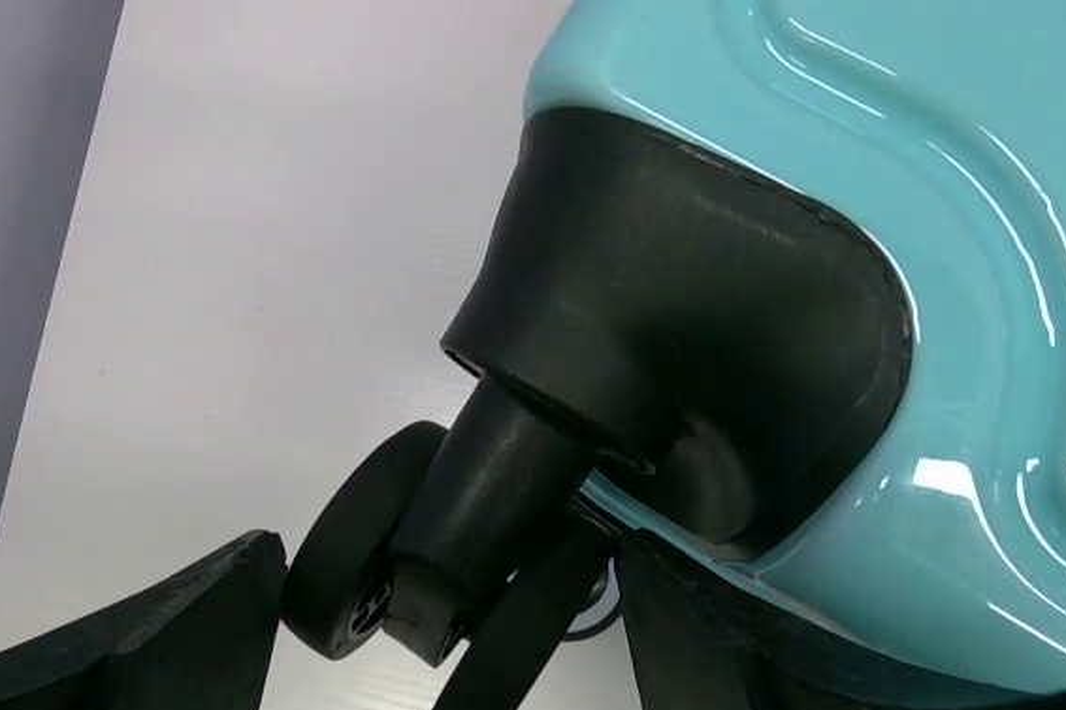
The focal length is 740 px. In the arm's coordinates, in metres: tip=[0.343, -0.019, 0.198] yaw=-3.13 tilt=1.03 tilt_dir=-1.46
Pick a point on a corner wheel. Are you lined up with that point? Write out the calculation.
Corner wheel: at (355, 565)
Where the gripper would land if lowered vertically: (451, 542)
Offset right in the picture ≈ -0.014 m
Offset up in the picture ≈ -0.005 m
Picture right, in the arm's axes = (cos(yaw), sin(yaw)) = (cos(-3.13), sin(-3.13)) = (-1.000, -0.012)
Picture up, in the arm's axes = (-sin(yaw), cos(yaw)) = (0.012, -1.000)
Move = offset right × picture right + offset up × picture up = -0.014 × (-1.000, -0.012) + (-0.005) × (0.012, -1.000) = (0.014, 0.005) m
Target = tip + move = (0.343, -0.019) + (0.014, 0.005) = (0.357, -0.014) m
Length of the move = √(0.014² + 0.005²) = 0.015 m
Lined up (within 0.02 m)? 0.015 < 0.02, so yes
